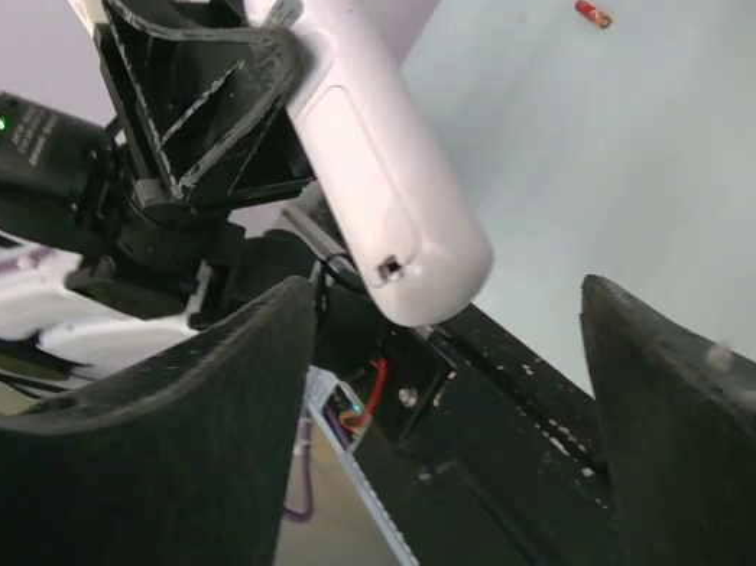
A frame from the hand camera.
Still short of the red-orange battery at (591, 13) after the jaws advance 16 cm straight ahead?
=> yep
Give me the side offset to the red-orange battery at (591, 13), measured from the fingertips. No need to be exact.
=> 11 cm right
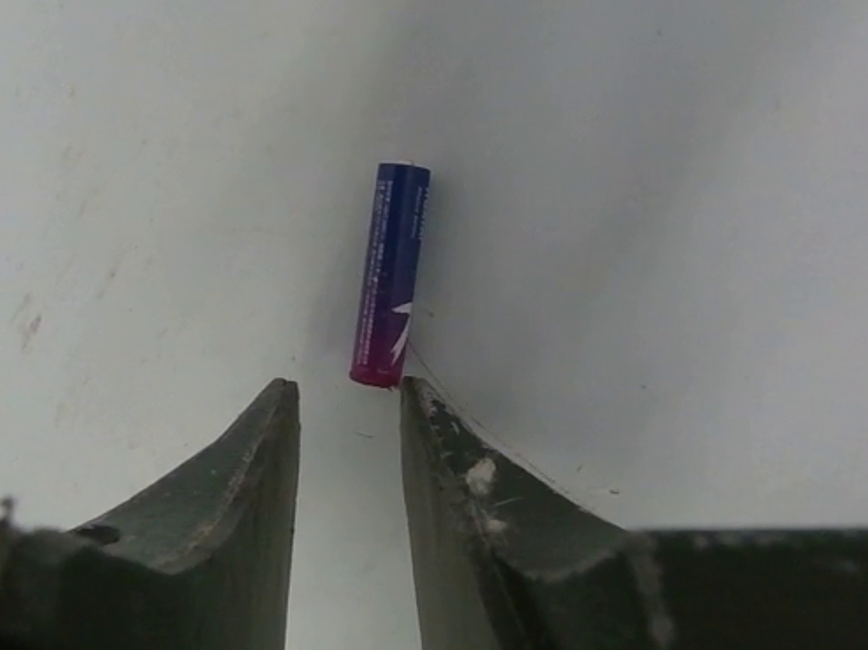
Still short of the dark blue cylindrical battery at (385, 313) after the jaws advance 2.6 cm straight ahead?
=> nope
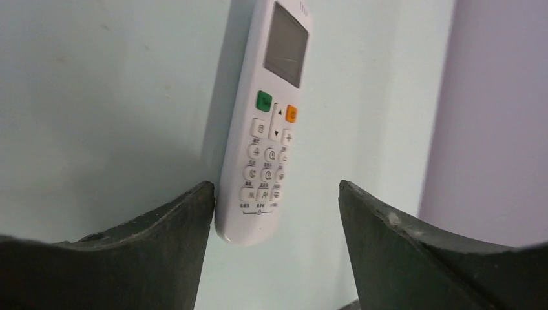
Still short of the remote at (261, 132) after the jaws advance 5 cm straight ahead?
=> nope
